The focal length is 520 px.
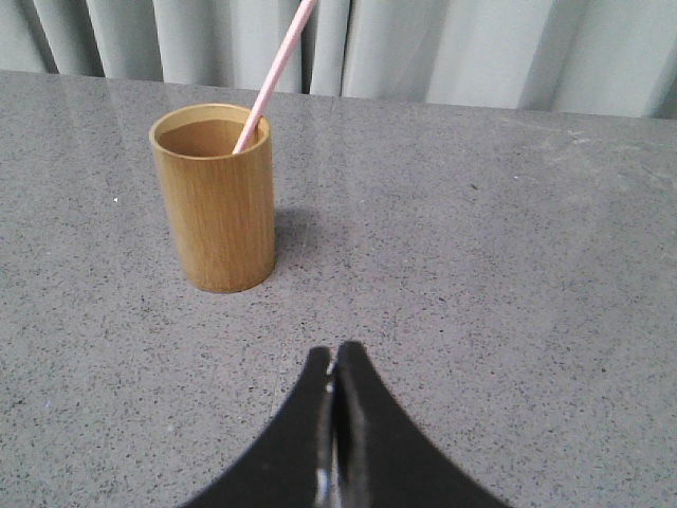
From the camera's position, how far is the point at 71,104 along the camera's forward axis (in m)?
0.649

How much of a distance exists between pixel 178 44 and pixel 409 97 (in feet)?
1.039

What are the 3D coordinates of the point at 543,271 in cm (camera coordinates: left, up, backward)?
(-18.3, -2.6, -46.0)

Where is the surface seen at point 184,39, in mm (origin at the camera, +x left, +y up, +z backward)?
(195, 262, -682)

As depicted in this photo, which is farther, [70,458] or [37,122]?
[37,122]

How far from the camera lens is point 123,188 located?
1.724 feet

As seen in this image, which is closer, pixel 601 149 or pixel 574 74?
pixel 601 149

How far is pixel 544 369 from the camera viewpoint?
0.381 metres

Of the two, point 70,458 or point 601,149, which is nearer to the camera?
point 70,458

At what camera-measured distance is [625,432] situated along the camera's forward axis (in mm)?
346

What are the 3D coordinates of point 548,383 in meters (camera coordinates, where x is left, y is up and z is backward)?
(-0.152, -0.101, -0.373)

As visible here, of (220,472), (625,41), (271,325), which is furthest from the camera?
(625,41)

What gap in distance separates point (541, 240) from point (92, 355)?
394 mm

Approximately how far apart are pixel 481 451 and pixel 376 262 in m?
0.180

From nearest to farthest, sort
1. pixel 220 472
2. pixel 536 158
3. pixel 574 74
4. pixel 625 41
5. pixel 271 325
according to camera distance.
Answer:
1. pixel 220 472
2. pixel 271 325
3. pixel 536 158
4. pixel 625 41
5. pixel 574 74

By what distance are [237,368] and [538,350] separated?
224 millimetres

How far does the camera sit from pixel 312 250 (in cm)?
46.8

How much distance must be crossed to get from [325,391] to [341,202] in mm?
439

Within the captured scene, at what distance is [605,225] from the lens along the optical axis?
1.682 feet

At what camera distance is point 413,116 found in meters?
0.666

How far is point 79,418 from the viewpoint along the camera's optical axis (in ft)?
1.111

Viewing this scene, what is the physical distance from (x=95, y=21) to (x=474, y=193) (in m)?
0.526

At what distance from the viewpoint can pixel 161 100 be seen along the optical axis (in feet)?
2.193
